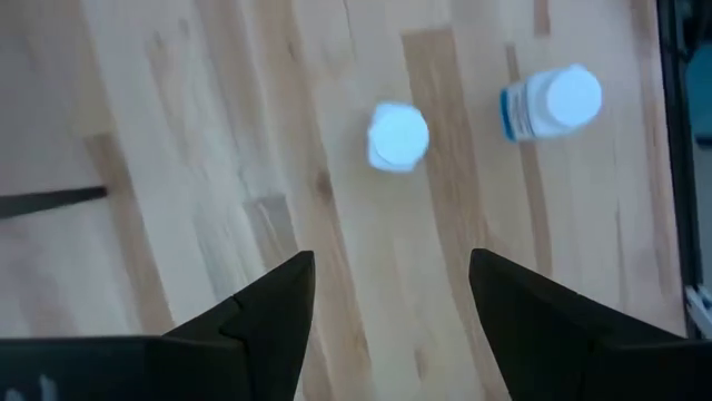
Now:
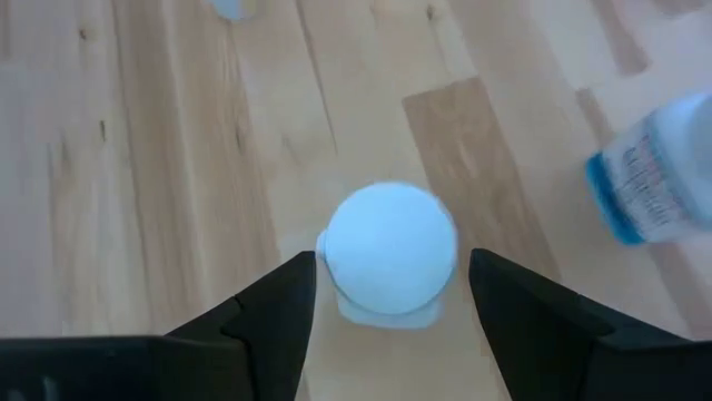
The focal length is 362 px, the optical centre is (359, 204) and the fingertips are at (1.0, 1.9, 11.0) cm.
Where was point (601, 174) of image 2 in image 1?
[504, 102]
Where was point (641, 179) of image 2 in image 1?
[518, 111]
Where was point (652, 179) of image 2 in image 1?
[522, 112]
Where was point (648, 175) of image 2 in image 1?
[521, 110]
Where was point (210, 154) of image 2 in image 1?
[272, 57]
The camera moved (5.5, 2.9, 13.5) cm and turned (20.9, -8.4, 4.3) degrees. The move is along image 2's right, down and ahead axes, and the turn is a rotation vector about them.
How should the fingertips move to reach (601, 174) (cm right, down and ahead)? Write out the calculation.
In image 1: (504, 102)
Lens distortion: small
With the camera's turn undone = (504, 102) rotated by (-20.9, 8.4, -4.3) degrees = (559, 222)
Shift in y = 222 − 174 = 48 px
Pixels from centre = 222 − 204 = 18 px
Depth = (focal length × move down − pixels from centre × move ahead) ÷ shift = (362 × 2.9 − 18 × 13.5) ÷ 48 = (1049.8 − 243) ÷ 48 = 806.8 ÷ 48 = 16.8 cm
Right of the camera ≈ 11.4 cm
Down from the camera ≈ -1.4 cm
From the fingertips = (right, down, depth) − fingertips = (11.4, -1.4, 16.8) − (1.0, 1.9, 11.0) = (10.4, -3.3, 5.8) cm
Is that point where the fingertips would close? no
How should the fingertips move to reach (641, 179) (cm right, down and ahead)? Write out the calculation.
In image 1: (518, 111)
Lens distortion: small
With the camera's turn undone = (518, 111) rotated by (-20.9, 8.4, -4.3) degrees = (577, 229)
Shift in x = 577 − 641 = -64 px
Pixels from centre = 577 − 359 = 218 px
Depth = (focal length × move right − pixels from centre × move ahead) ÷ shift = (362 × 5.5 − 218 × 13.5) ÷ (-64) = (1991 − 2943) ÷ (-64) = -952 ÷ (-64) = 14.9 cm
Right of the camera ≈ 11.8 cm
Down from the camera ≈ -1.0 cm
From the fingertips = (right, down, depth) − fingertips = (11.8, -1.0, 14.9) − (1.0, 1.9, 11.0) = (10.8, -2.9, 3.9) cm
Is that point where the fingertips would close? no
